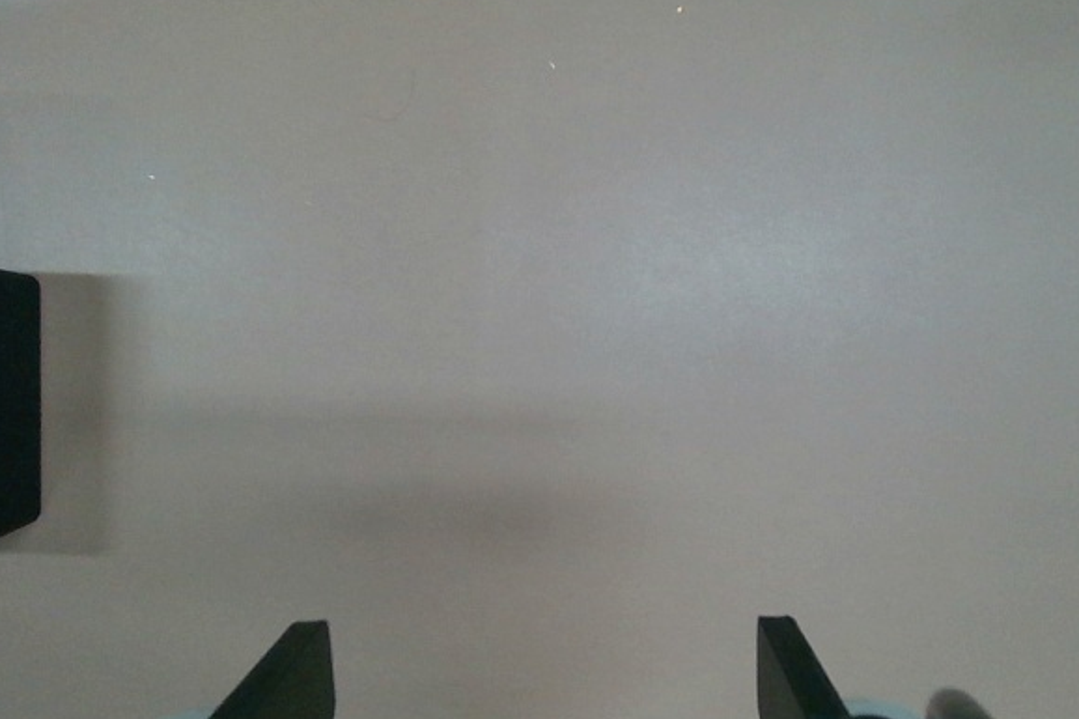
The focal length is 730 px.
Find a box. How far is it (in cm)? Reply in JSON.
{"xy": [10, 400], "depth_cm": 60.1}
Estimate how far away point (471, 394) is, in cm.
62.4
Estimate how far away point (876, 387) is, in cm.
61.0
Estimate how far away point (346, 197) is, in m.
0.616
